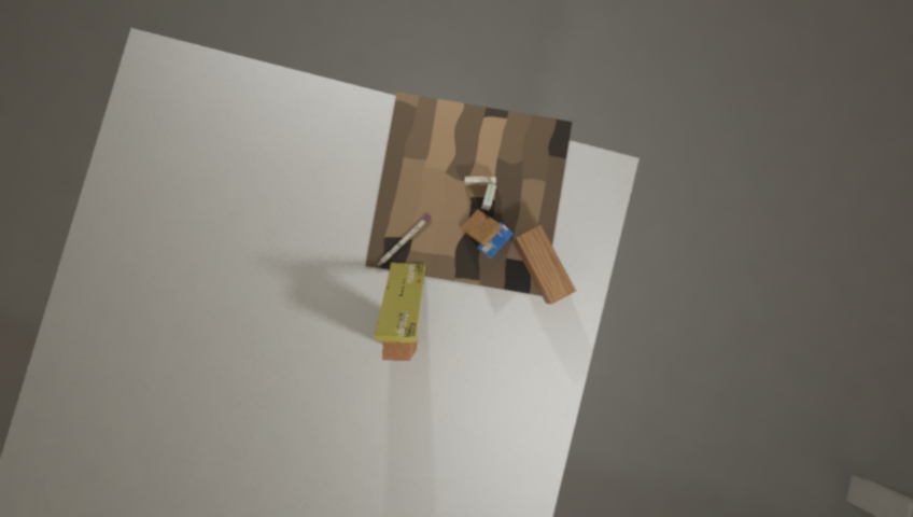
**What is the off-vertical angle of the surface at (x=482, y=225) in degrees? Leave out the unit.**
41

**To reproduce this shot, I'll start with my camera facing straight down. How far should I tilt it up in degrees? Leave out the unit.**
4

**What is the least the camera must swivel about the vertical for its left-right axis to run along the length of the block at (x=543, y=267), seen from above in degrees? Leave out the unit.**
62

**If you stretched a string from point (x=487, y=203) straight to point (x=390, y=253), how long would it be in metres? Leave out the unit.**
0.20

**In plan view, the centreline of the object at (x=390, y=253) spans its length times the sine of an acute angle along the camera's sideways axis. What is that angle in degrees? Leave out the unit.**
42

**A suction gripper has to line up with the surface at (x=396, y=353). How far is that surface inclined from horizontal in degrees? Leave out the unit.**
0

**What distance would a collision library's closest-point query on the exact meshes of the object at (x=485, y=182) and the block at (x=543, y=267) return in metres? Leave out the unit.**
0.11

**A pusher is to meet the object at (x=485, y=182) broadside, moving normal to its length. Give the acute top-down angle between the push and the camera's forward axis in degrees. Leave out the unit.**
1

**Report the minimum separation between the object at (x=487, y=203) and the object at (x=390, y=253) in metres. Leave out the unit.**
0.09

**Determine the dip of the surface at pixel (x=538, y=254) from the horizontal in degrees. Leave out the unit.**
0

